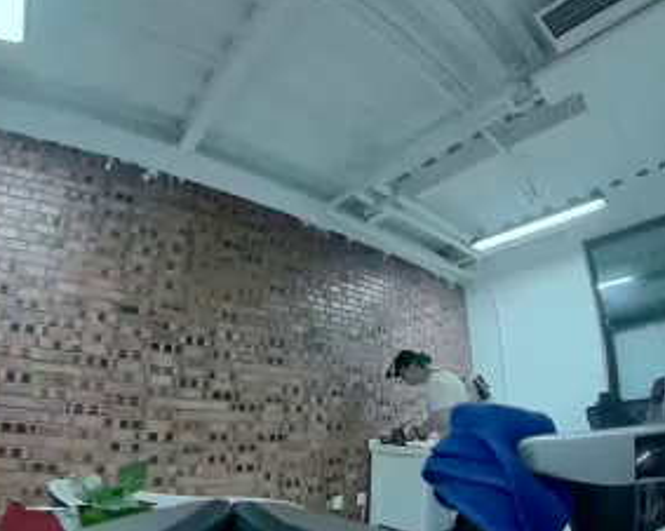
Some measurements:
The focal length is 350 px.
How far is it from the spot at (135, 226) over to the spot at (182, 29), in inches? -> 51.5
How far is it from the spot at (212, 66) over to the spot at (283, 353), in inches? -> 82.8
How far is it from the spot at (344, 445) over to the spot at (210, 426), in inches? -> 47.4
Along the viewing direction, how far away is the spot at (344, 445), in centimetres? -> 269.8
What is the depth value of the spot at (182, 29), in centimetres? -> 195.6
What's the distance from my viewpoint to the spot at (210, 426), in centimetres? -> 199.5
